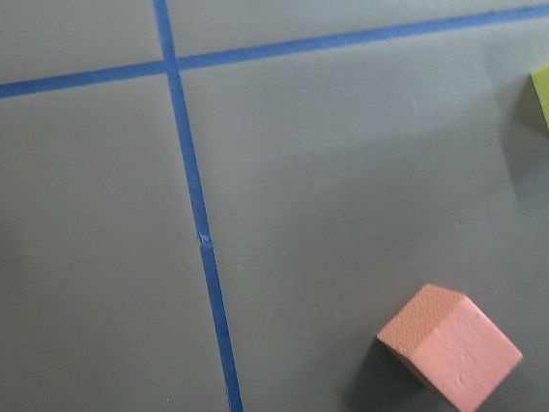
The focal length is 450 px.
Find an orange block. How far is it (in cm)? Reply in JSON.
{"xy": [444, 338], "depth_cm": 30.5}
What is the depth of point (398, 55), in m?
0.358
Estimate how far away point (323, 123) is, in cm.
35.2
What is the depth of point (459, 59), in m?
0.363
